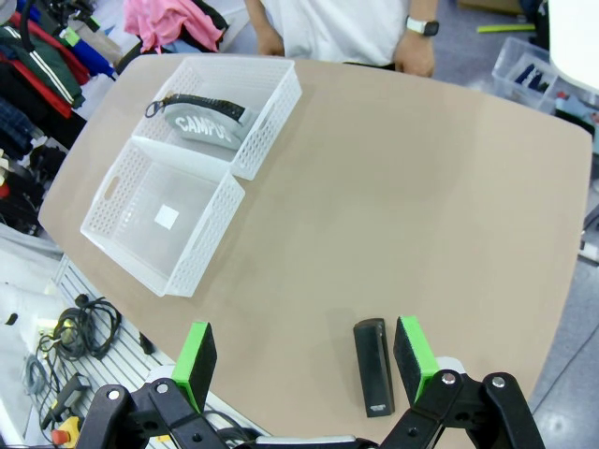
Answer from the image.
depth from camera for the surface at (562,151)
38.9 centimetres
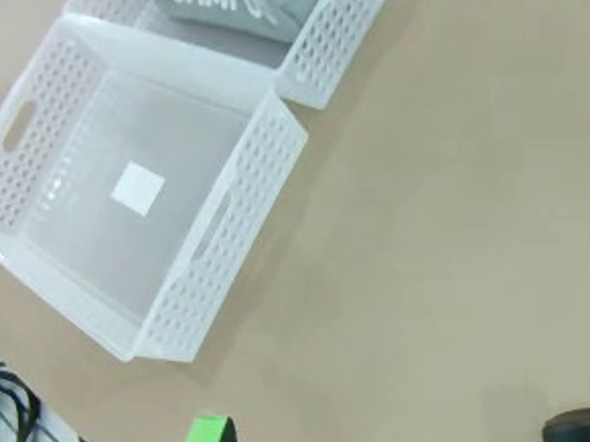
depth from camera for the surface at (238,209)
51.4 centimetres
